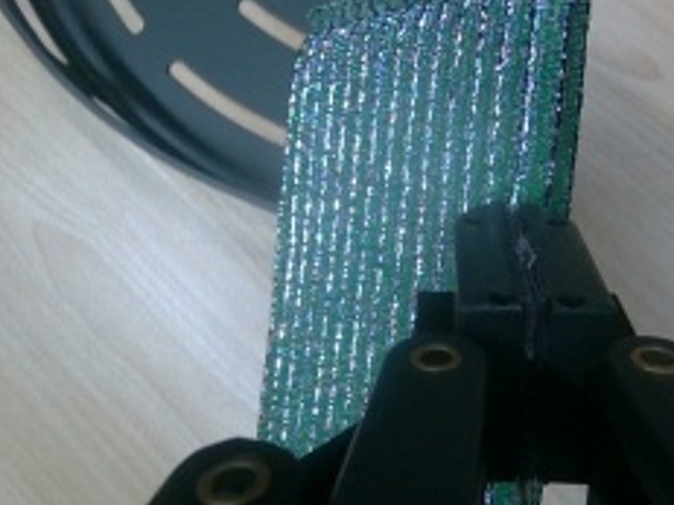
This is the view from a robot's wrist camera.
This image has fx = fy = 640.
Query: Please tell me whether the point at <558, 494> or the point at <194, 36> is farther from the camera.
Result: point at <194, 36>
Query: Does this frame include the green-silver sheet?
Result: Yep.
